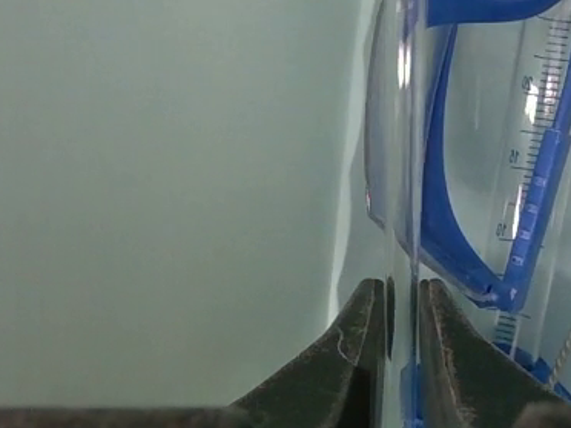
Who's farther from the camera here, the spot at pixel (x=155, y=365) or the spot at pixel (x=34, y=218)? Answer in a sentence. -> In terms of distance to the camera, between the spot at pixel (x=155, y=365) and the spot at pixel (x=34, y=218) the larger belongs to the spot at pixel (x=155, y=365).
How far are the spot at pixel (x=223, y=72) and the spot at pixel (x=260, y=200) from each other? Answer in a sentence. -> The estimated distance from the spot at pixel (x=260, y=200) to the spot at pixel (x=223, y=72) is 0.027m.
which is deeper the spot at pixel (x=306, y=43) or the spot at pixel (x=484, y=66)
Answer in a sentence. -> Of the pair the spot at pixel (x=306, y=43) and the spot at pixel (x=484, y=66), the one farther out is the spot at pixel (x=484, y=66).
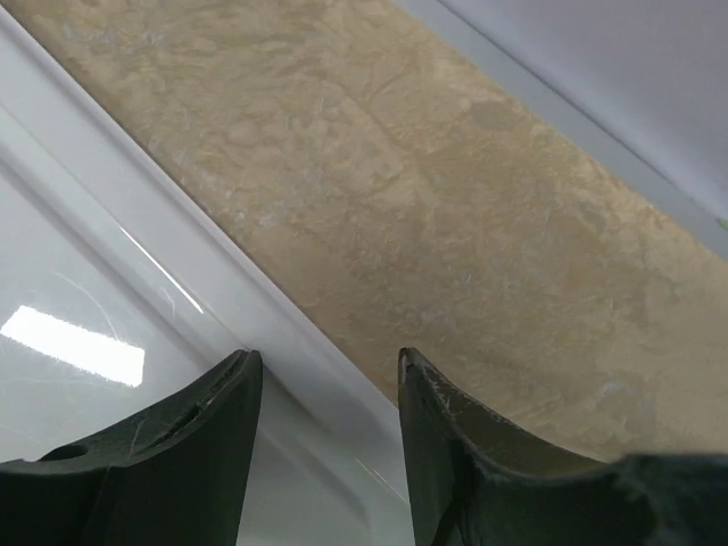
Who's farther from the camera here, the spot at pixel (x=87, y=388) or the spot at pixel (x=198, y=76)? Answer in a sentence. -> In terms of distance to the camera, between the spot at pixel (x=87, y=388) and the spot at pixel (x=198, y=76) the larger belongs to the spot at pixel (x=198, y=76).
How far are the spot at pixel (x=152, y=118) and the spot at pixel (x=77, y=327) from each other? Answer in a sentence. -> The estimated distance from the spot at pixel (x=77, y=327) to the spot at pixel (x=152, y=118) is 0.072m.
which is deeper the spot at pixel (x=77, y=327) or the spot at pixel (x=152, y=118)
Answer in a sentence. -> Of the pair the spot at pixel (x=77, y=327) and the spot at pixel (x=152, y=118), the one farther out is the spot at pixel (x=152, y=118).
